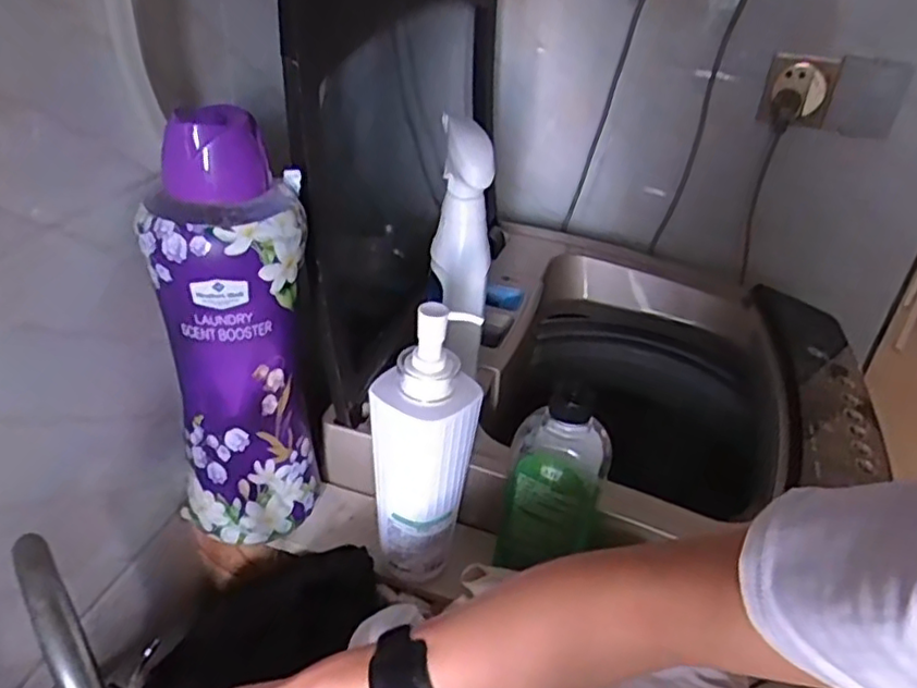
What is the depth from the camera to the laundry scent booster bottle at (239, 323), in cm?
52.7
